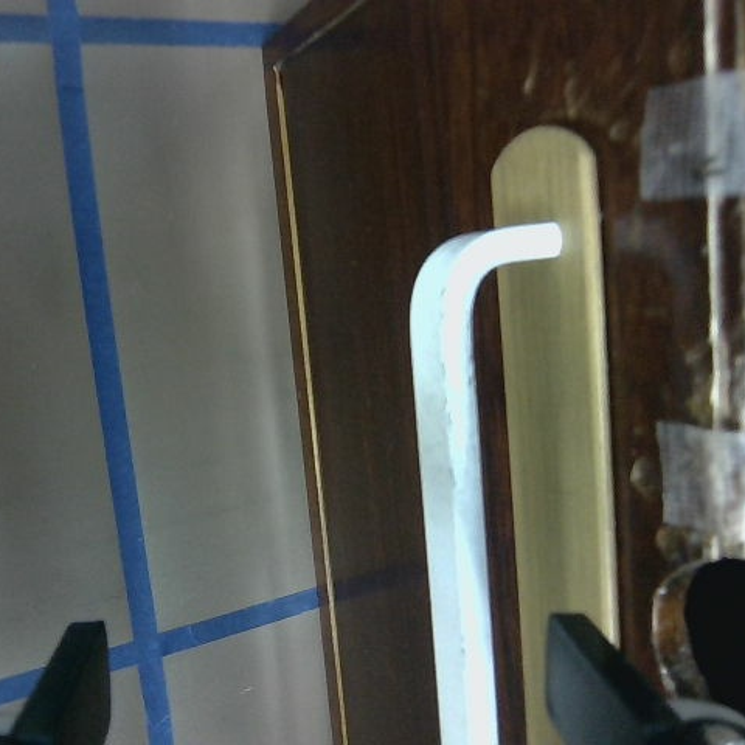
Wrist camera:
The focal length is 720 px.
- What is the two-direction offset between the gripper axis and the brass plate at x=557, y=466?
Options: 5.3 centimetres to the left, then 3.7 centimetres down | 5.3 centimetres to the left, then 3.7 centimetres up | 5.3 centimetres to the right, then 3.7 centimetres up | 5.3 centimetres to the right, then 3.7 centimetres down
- 5.3 centimetres to the right, then 3.7 centimetres up
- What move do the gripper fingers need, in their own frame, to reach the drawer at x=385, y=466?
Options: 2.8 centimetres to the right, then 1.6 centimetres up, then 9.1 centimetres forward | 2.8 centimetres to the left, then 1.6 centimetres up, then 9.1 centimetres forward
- 2.8 centimetres to the right, then 1.6 centimetres up, then 9.1 centimetres forward
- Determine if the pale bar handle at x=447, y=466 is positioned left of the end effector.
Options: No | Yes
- No
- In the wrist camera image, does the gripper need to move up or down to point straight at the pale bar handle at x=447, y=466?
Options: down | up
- up
